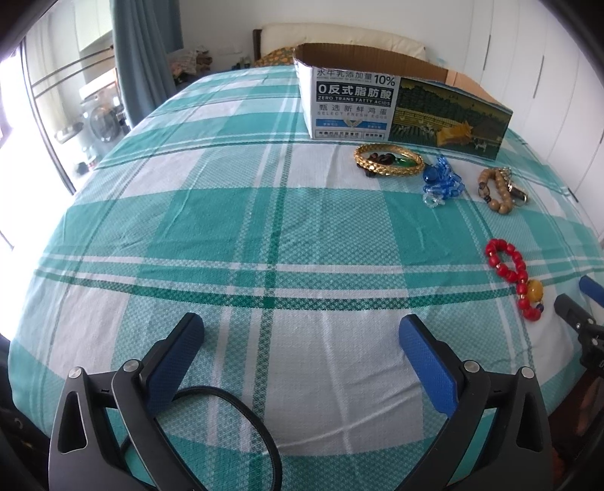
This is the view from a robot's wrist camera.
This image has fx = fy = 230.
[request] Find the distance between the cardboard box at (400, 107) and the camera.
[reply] 0.19 metres
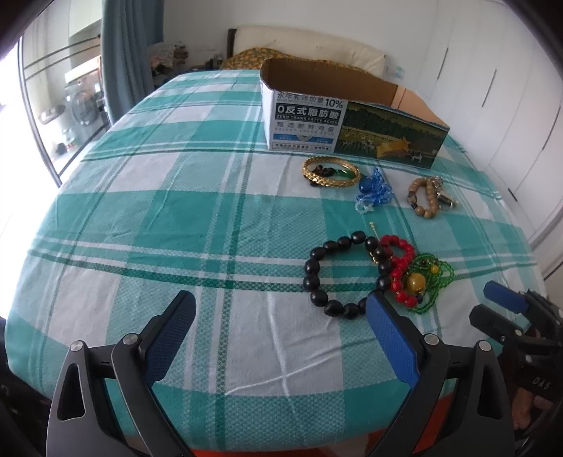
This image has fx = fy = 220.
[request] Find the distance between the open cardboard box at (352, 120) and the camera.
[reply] 0.22 metres
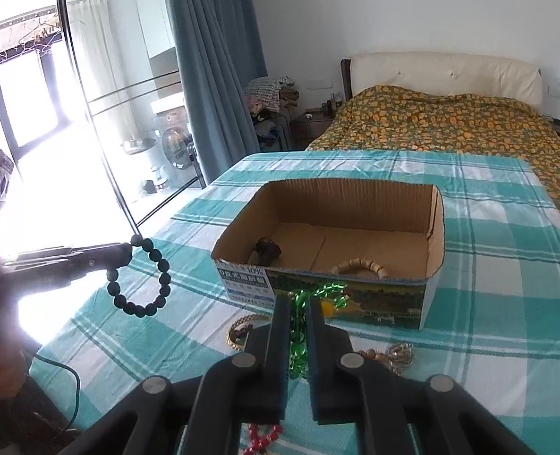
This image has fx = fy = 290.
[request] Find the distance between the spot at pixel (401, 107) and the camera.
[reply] 1.81 metres
